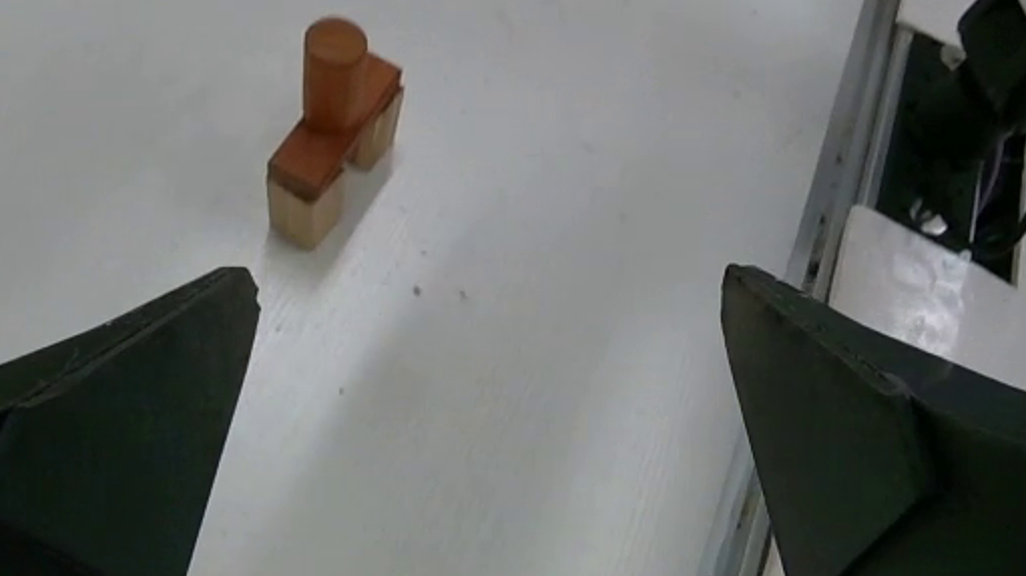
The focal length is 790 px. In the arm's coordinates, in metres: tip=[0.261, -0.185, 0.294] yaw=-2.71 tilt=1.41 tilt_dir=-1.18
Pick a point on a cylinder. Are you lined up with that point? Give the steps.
Cylinder: at (336, 45)
Where the gripper would land if it went straight down: (380, 505)
Offset right in the image ≈ -0.043 m
Offset up in the image ≈ 0.179 m
Image right, in the arm's axes = (cos(yaw), sin(yaw)) = (cos(-2.71), sin(-2.71)) = (-0.908, -0.418)
Image up, in the arm's axes = (-sin(yaw), cos(yaw)) = (0.418, -0.908)
Move = offset right * image right + offset up * image up = -0.043 * (-0.908, -0.418) + 0.179 * (0.418, -0.908) = (0.114, -0.145) m
New position = tip + move = (0.261, -0.185) + (0.114, -0.145) = (0.375, -0.330) m
Length of the move = sqrt(0.114^2 + (-0.145)^2) = 0.184 m
Lined up (within 0.02 m)? 0.184 >= 0.02, so no
